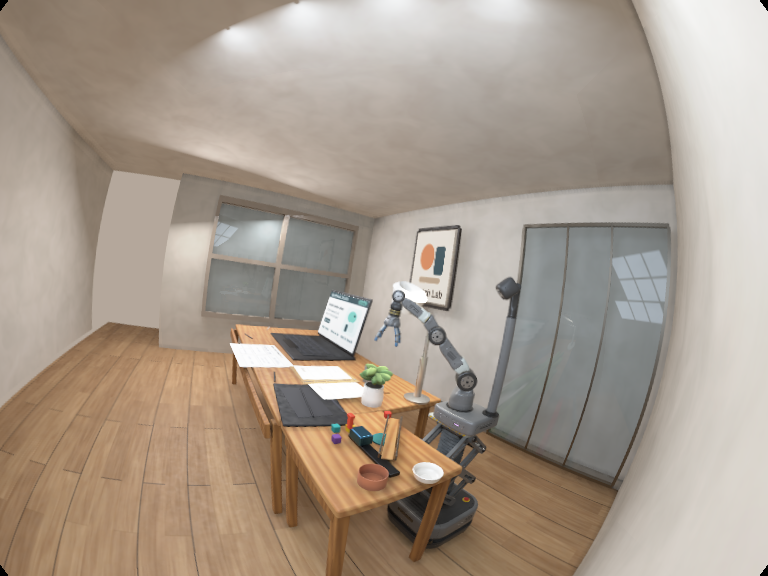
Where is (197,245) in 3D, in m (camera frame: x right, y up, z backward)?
(-2.822, 0.643, -3.650)

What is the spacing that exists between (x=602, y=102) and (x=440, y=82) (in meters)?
0.990

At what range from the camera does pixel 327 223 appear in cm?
475.5

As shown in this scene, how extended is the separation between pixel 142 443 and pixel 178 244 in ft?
9.996

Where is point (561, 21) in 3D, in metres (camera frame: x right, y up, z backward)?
(0.763, 1.145, -0.662)

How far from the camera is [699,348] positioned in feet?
1.221

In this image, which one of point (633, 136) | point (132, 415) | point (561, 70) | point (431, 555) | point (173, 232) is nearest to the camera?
point (561, 70)

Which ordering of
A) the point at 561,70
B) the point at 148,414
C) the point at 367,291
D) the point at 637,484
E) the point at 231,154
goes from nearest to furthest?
the point at 637,484 < the point at 561,70 < the point at 148,414 < the point at 231,154 < the point at 367,291

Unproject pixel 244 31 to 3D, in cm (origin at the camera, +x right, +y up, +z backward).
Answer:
(-74.9, 137.8, -95.6)

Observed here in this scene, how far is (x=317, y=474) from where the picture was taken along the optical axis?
87.1 cm

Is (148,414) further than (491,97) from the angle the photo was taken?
Yes

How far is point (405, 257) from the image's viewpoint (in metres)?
4.445

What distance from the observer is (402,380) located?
2163 mm

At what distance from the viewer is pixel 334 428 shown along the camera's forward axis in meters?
1.202

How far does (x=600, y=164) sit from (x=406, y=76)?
1681 millimetres

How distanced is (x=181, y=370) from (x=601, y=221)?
16.305 feet

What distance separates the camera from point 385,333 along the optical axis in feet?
15.222

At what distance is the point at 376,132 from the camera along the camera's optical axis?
2.119 meters

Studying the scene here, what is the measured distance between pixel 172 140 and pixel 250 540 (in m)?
3.628

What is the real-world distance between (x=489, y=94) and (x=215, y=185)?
4011 mm

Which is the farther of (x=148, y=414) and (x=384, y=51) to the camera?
(x=148, y=414)

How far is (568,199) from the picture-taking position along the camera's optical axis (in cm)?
235.2
